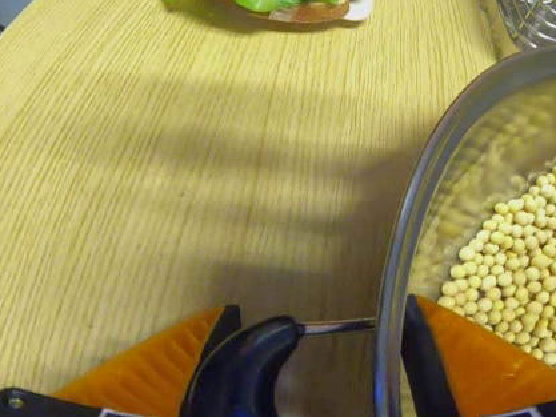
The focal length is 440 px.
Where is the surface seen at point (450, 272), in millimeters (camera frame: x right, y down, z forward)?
(71, 33, 167)

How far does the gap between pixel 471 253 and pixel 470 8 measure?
21.0 cm

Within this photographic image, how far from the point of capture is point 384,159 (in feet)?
0.606

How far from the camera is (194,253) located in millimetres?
158

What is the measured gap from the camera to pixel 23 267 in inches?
5.75

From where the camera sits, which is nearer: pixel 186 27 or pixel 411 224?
pixel 411 224

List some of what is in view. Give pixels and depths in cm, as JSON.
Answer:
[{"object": "plate", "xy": [362, 4], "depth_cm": 21.9}]

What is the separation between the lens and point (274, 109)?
19.1cm

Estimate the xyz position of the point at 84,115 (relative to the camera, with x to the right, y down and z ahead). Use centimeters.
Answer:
(-9.0, -4.5, 17.9)

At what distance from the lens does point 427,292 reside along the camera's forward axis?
16.1 centimetres

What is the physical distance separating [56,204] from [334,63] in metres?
0.156

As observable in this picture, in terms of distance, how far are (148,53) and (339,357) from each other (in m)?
0.183

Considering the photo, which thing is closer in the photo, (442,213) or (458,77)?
(442,213)

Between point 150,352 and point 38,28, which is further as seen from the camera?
point 38,28

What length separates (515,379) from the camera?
0.298 ft

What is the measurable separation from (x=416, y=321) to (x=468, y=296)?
0.048m

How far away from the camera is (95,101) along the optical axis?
0.183 meters

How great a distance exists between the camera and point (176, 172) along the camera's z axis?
172 mm
